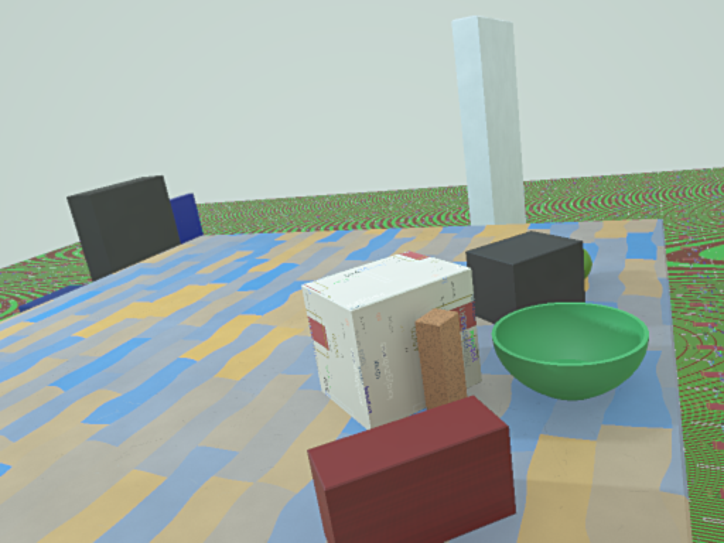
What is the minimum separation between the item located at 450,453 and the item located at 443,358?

58 mm

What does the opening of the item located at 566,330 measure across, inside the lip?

95 mm

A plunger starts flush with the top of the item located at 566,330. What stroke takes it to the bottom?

36 mm

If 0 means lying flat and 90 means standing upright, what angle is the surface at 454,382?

90 deg

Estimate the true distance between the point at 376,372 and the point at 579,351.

161 mm

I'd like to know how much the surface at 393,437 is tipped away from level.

0 deg

